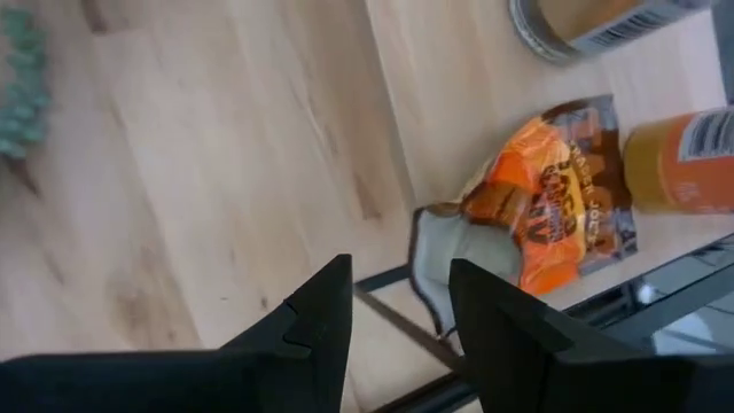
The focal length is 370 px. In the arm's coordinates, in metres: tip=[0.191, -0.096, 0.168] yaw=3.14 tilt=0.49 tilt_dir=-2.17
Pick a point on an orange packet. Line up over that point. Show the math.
Orange packet: pixel (563, 207)
Where the gripper would land: (314, 243)
Offset right in the picture ≈ 0.088 m
Offset up in the picture ≈ 0.022 m
Picture right, in the arm's axes = (cos(yaw), sin(yaw)) = (cos(3.14), sin(3.14)) = (-1.000, 0.002)
Picture up, in the arm's axes = (-sin(yaw), cos(yaw)) = (-0.002, -1.000)
Move = offset right × picture right + offset up × picture up = 0.088 × (-1.000, 0.002) + 0.022 × (-0.002, -1.000) = (-0.088, -0.022) m
Target = tip + move = (0.191, -0.096) + (-0.088, -0.022) = (0.103, -0.118) m
Length of the move = √((-0.088)² + (-0.022)²) = 0.091 m
Lined up already (within 0.02 m)? 0.091 ≥ 0.02, so no
